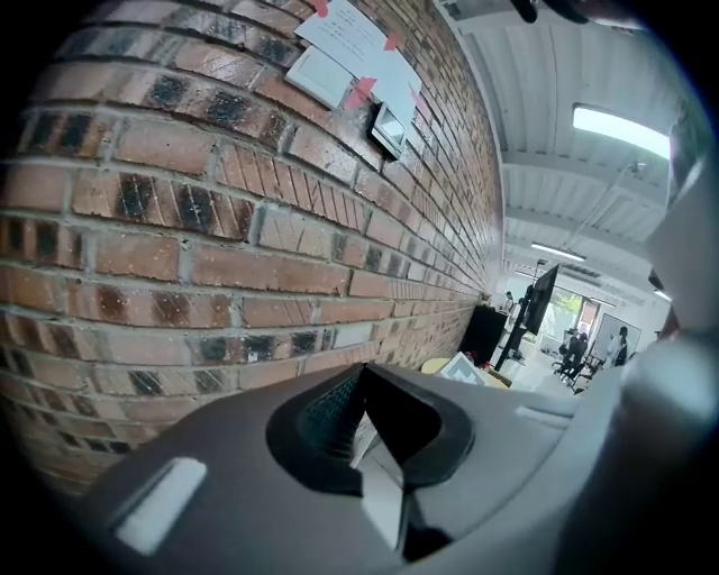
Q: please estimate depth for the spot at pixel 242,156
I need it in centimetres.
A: 14.3 centimetres.
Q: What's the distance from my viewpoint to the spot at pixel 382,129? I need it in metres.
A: 0.241 metres.
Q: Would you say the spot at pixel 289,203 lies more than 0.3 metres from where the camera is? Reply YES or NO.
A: NO.
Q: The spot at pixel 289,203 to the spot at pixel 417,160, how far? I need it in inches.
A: 13.3 inches.
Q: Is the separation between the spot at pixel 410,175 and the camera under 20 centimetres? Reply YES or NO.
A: NO.
